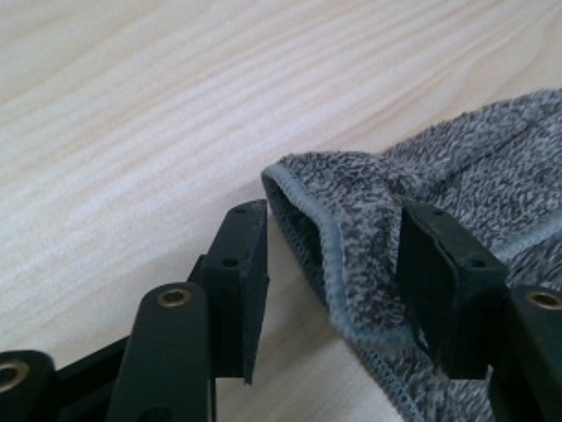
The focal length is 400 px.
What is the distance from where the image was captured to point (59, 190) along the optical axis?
13.6 centimetres

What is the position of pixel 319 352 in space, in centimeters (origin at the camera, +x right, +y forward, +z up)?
(1.2, 12.5, -4.5)

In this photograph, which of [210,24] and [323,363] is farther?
[210,24]

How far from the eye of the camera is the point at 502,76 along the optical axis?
18.6cm

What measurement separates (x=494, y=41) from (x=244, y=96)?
134 mm

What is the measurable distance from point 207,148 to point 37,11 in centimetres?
9.2

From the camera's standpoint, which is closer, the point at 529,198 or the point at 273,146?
the point at 529,198

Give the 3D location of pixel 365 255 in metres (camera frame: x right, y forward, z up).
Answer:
(0.021, 0.096, -0.011)

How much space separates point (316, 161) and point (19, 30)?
0.446 ft

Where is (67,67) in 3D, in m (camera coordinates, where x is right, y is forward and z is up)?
(-0.081, 0.156, 0.055)

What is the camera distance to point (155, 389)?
52 millimetres

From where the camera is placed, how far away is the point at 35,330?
118 mm

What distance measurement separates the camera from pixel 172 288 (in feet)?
0.24

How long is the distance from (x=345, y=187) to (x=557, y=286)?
0.282 ft

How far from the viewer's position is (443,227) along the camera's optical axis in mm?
83

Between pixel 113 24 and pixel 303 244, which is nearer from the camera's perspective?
pixel 303 244

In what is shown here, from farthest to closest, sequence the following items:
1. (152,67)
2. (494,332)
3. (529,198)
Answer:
(152,67) → (529,198) → (494,332)

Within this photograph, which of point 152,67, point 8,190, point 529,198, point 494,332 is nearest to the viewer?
point 494,332

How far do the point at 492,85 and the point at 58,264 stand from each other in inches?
7.60

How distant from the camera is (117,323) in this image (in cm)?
12.1

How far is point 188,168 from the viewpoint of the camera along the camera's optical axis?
5.72 inches

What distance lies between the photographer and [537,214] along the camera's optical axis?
109 millimetres

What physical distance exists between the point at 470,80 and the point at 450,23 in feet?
0.12
